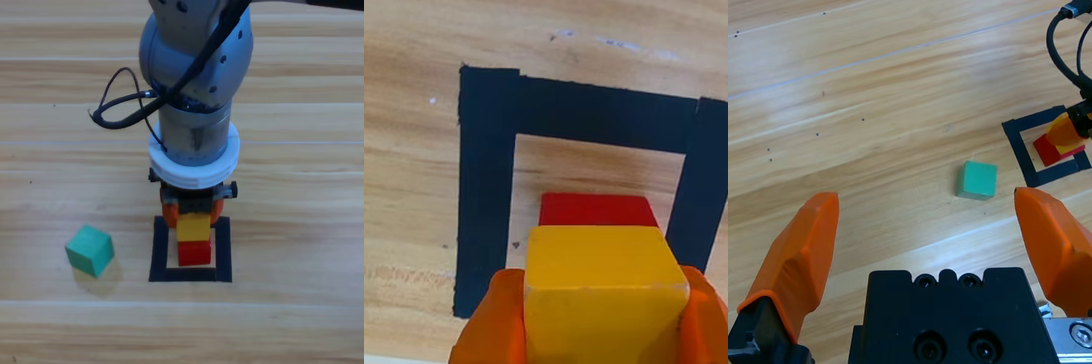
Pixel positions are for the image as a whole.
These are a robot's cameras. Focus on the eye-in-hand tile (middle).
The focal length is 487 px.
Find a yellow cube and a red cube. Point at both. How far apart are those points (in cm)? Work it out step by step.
Yellow cube: pixel (604, 302), depth ≈ 12.0 cm
Red cube: pixel (598, 209), depth ≈ 17.1 cm
Difference across the image ≈ 2.8 cm
Depth difference = 17.1 - 12.0 = 5.1 cm
Straight-line distance = √(difference across the image² + depth difference²) = √(2.8² + 5.1²) = 5.8 cm
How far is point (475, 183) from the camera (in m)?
0.184
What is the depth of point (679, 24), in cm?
15.9
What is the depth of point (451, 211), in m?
0.189
